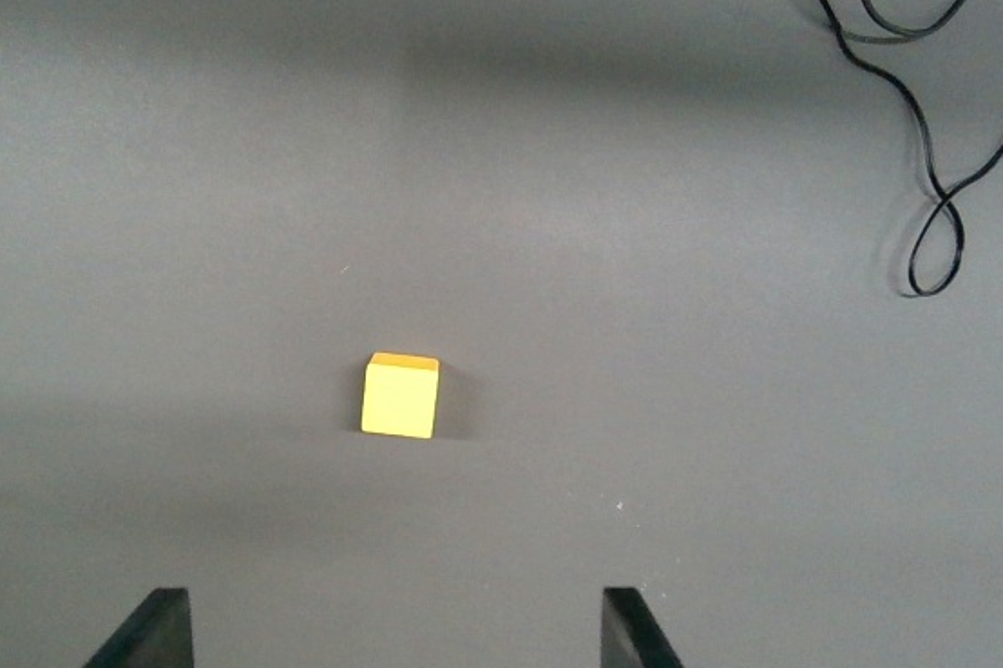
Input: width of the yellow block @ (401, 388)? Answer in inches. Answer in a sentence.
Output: I'd say 2 inches.
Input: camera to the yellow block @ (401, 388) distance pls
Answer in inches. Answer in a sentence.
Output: I'd estimate 20 inches.
